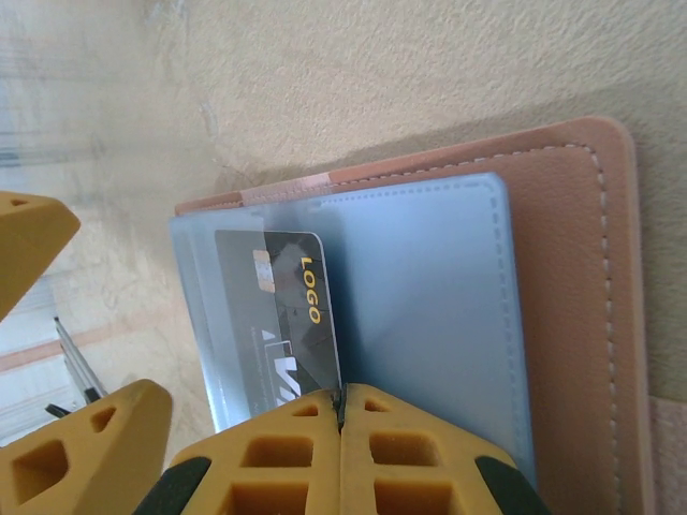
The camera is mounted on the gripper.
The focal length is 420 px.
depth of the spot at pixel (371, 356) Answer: Approximately 9.1 cm
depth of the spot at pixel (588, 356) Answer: Approximately 6.7 cm
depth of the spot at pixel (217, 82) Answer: Approximately 13.4 cm
